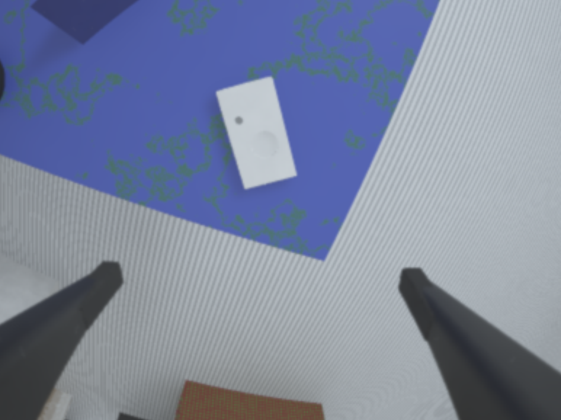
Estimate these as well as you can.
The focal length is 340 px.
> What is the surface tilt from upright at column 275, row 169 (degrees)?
90
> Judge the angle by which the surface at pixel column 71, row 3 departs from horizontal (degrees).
54
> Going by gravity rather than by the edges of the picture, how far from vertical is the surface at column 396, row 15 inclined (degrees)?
90
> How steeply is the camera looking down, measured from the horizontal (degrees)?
65
